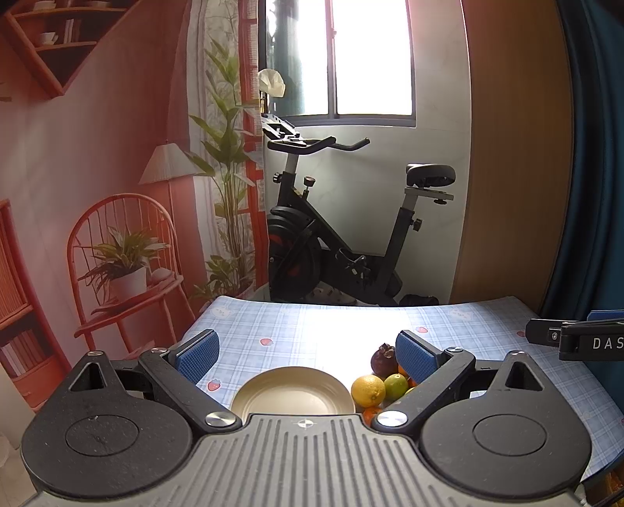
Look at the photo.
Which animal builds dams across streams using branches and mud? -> The beaver.
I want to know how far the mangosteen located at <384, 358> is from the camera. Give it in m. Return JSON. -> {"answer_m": 0.487}
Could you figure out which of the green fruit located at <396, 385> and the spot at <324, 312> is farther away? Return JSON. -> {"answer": "spot at <324, 312>"}
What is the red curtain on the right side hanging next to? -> It's blue, and hangs beside a brown panel.
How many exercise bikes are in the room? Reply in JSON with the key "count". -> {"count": 1}
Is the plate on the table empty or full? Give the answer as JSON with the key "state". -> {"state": "empty"}
